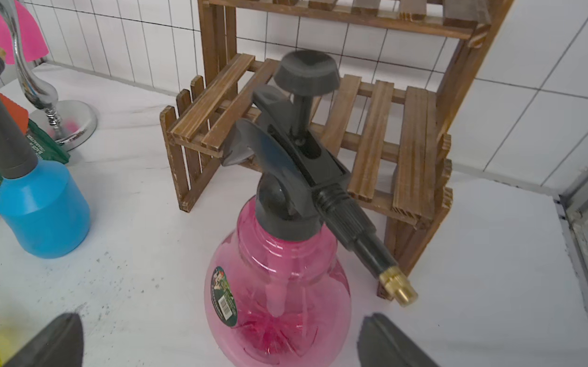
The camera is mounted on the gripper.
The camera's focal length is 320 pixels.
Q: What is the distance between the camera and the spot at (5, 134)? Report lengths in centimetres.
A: 27.8 centimeters.
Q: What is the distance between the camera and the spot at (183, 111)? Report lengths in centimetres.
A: 38.9 centimeters.
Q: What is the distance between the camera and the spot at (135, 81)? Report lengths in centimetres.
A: 72.3 centimeters.
